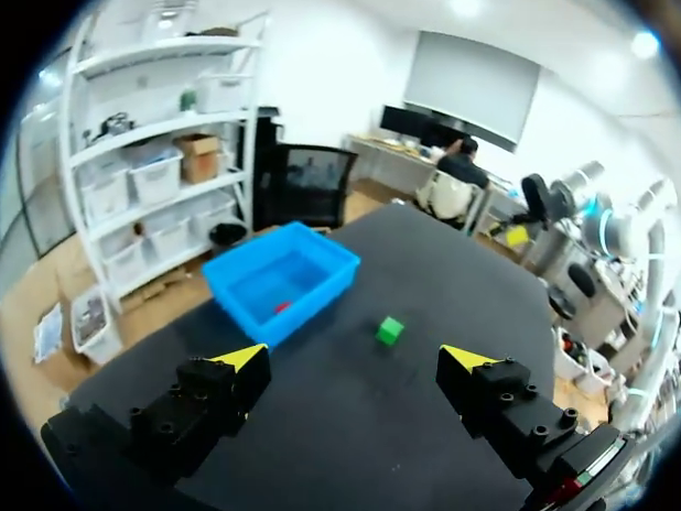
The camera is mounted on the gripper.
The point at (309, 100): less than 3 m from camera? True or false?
true
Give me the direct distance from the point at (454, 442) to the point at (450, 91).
approx. 3.59 m
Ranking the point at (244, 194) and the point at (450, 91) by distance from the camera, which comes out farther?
the point at (450, 91)
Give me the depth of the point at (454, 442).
approx. 0.22 m
